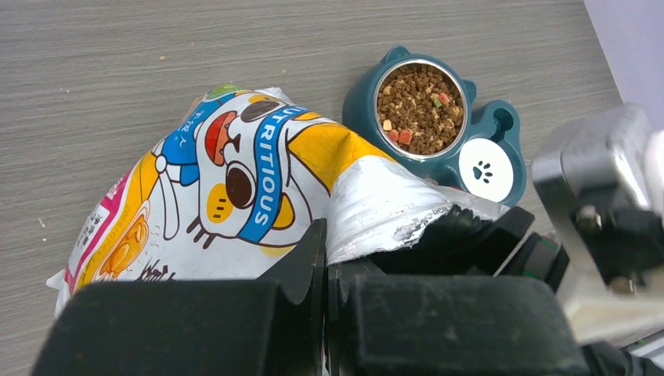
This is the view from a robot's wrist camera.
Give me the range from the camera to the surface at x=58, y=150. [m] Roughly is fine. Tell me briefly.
Somewhere near 0.35 m.

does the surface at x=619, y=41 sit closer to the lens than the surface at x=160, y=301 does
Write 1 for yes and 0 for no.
0

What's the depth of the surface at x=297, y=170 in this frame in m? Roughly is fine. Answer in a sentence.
I'd say 0.16 m.

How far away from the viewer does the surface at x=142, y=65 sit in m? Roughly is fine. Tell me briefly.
Maybe 0.39 m.

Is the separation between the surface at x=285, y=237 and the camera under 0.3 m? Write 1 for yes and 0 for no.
1

